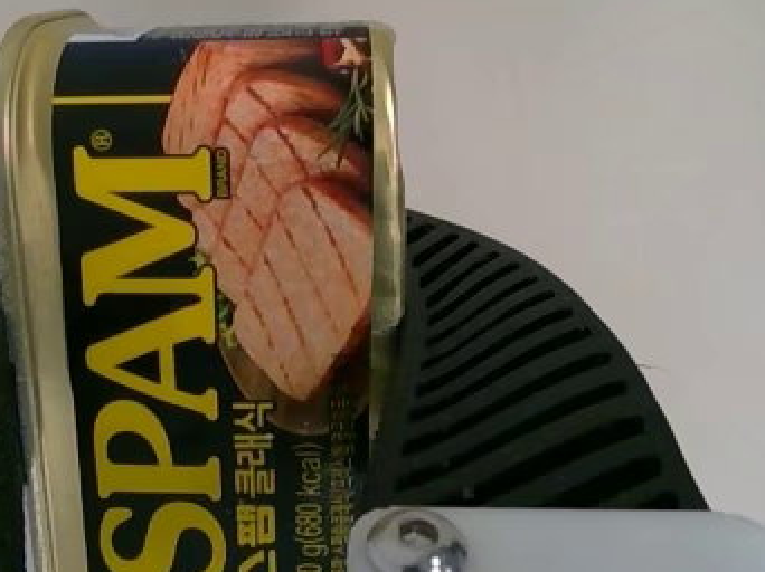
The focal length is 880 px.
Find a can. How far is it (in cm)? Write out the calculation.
Position in the image: (200, 179)
Opposite edges: (11, 344), (400, 320)
Span in the image = √((400 - 11)² + (344 - 320)²) = 390 px
True span ≈ 4.7 cm
Distance = focal length × true span / span in the image = 880 × 4.7 / 390 = 10.6 cm
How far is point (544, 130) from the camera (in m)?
0.250
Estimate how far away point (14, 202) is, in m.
0.104
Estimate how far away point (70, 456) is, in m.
0.109
